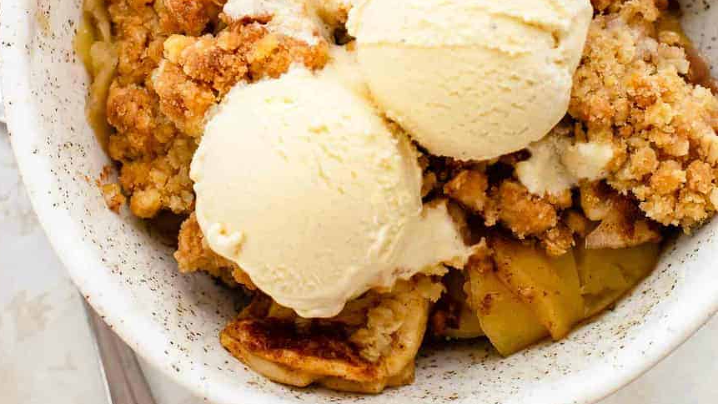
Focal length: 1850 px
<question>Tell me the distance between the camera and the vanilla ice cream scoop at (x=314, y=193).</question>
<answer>I'd estimate 33.5 cm.</answer>
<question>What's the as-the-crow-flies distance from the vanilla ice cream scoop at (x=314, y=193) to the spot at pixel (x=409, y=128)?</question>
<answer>Straight line: 2.2 cm.</answer>
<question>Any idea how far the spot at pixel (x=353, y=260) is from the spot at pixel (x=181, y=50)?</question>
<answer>5.0 cm</answer>
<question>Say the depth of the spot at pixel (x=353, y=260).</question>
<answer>Close to 33.7 cm.</answer>
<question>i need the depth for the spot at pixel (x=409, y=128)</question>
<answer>34.1 cm or so.</answer>
